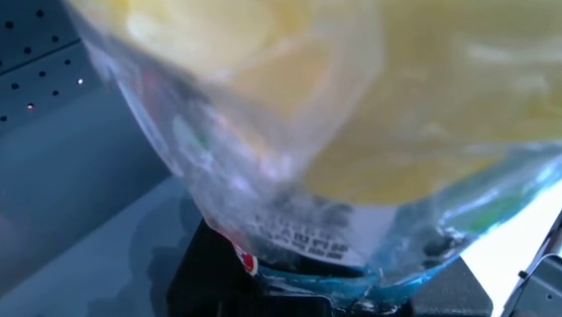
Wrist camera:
1. Which is farther from the spot the photo was taken from, the spot at [33, 37] or the spot at [126, 250]?
the spot at [33, 37]
2. Give me the depth of the spot at [13, 239]. (Unit: cm)
roughly 24.2 centimeters
3. distance camera the spot at [50, 33]
(Unit: cm)
roughly 29.1 centimeters
4. Between the spot at [75, 186] and the spot at [54, 314], which is further from where the shot was taken?
the spot at [75, 186]
5. What's the camera's distance to the spot at [28, 75]? (Unit: cm)
roughly 29.4 centimeters
6. Now find how far the spot at [50, 33] is from the spot at [13, 239]. (Unit: cm)
roughly 17.9 centimeters
